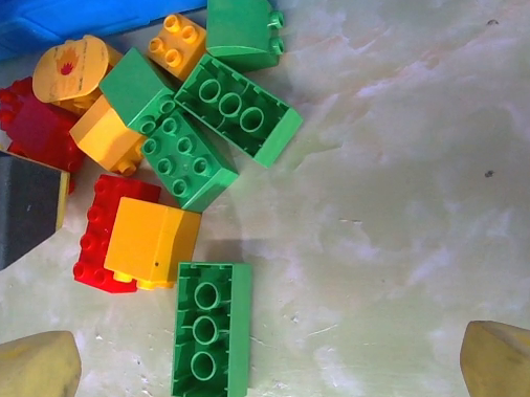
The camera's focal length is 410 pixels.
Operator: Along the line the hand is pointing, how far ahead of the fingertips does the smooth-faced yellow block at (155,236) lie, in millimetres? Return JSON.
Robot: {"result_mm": 104}
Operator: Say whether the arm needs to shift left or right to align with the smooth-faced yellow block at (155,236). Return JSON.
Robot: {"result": "left"}
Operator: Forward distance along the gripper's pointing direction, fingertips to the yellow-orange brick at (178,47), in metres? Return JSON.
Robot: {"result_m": 0.177}
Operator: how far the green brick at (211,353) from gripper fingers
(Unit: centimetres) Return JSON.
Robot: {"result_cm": 10.8}
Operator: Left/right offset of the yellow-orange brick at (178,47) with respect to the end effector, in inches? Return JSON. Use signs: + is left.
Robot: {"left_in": 2.0}
